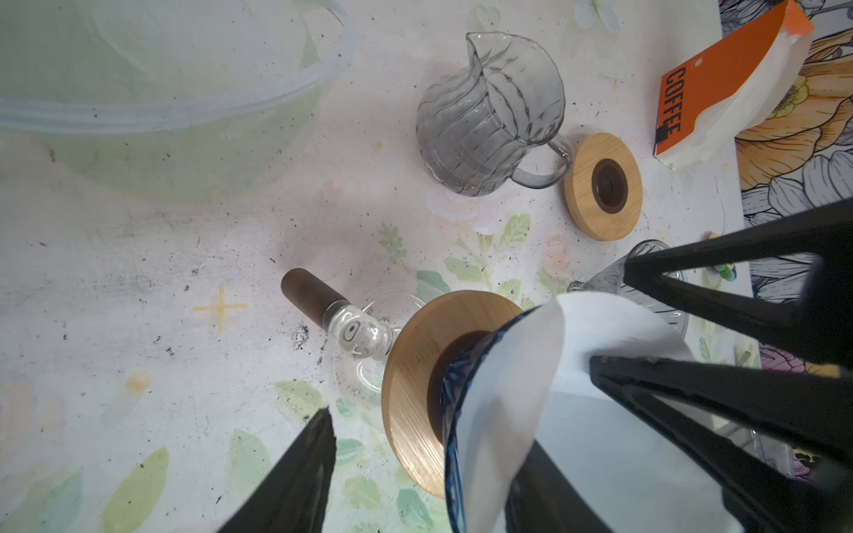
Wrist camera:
Right now, the white paper coffee filter is 3.6 in from the gripper tips.
